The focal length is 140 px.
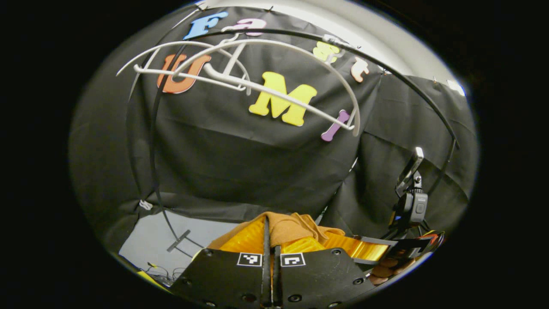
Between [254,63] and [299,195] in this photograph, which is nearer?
[254,63]

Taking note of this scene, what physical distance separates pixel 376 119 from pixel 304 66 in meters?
0.613

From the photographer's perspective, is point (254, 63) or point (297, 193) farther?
point (297, 193)

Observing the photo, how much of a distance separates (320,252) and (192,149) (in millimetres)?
757

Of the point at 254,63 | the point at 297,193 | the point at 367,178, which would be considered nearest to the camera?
the point at 254,63

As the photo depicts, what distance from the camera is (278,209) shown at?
1.006m

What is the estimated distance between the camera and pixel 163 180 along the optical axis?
2.225 feet

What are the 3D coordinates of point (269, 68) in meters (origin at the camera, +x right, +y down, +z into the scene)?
(-0.024, -0.506, 0.556)

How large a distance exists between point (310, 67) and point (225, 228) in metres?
1.421

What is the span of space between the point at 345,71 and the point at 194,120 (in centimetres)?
93.3

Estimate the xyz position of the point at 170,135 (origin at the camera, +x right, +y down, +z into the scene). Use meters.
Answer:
(-0.556, -0.127, 0.567)

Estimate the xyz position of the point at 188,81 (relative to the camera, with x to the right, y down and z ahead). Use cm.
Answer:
(-42.7, -41.8, 47.1)

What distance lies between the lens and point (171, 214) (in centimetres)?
79.3

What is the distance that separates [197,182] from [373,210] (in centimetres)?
113.7

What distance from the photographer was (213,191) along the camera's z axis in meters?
0.806

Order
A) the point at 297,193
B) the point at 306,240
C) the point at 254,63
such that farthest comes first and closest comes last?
the point at 297,193
the point at 254,63
the point at 306,240

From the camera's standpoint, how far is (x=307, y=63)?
1.887 ft

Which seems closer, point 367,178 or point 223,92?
point 223,92

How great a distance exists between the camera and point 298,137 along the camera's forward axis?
2.434ft

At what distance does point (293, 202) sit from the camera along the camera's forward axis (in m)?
0.994

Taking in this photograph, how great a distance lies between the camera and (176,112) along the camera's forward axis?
52.3 centimetres

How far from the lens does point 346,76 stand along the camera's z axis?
619 mm

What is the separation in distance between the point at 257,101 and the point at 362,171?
84.5 centimetres
